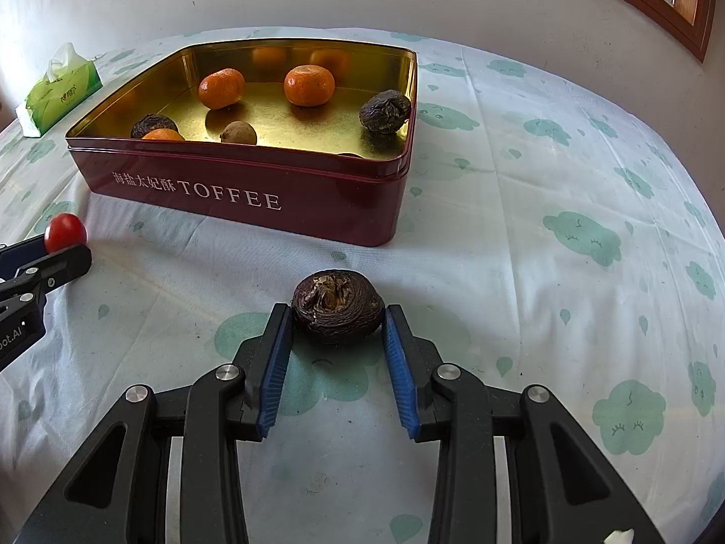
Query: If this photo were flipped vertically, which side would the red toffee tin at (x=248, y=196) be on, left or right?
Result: left
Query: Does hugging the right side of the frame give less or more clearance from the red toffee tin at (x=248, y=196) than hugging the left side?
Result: more
